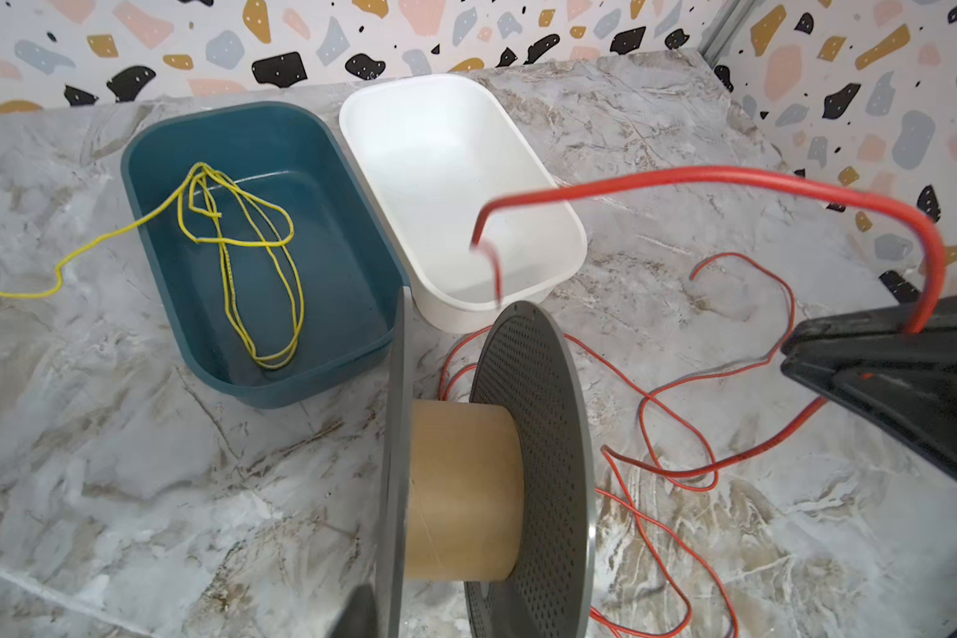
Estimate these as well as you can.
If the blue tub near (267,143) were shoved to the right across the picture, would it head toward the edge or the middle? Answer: The middle
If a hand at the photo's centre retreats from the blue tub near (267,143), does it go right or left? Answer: Right
